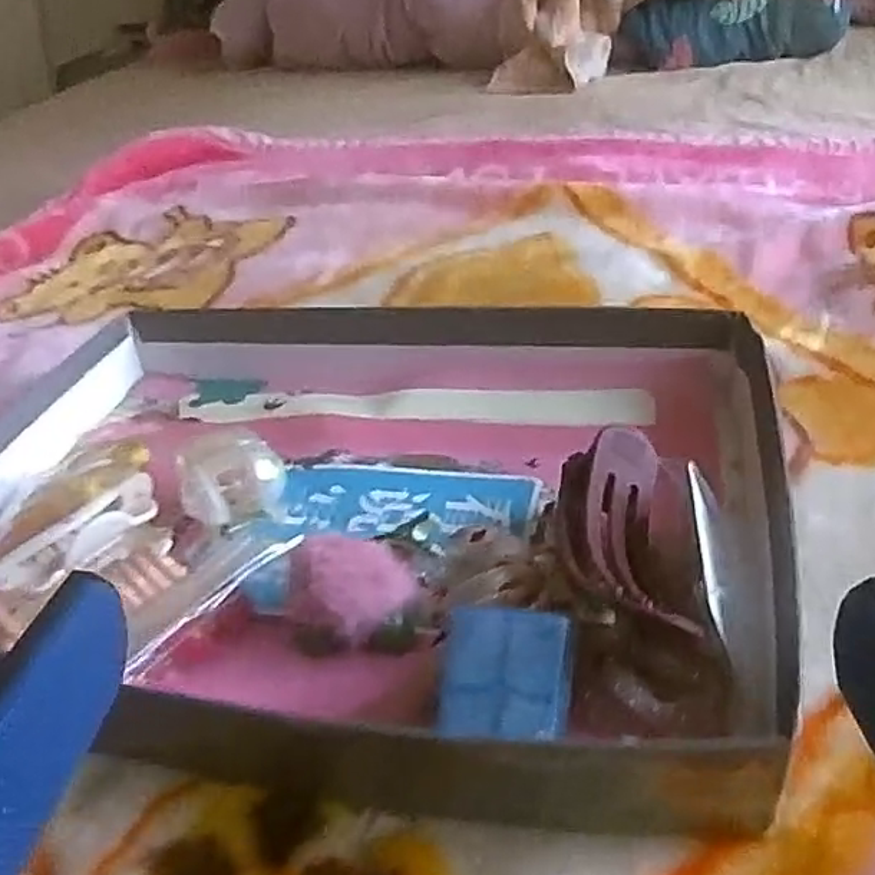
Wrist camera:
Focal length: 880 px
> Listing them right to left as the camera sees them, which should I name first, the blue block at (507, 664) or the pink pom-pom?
the blue block
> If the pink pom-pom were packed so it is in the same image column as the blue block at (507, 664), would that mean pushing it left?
no
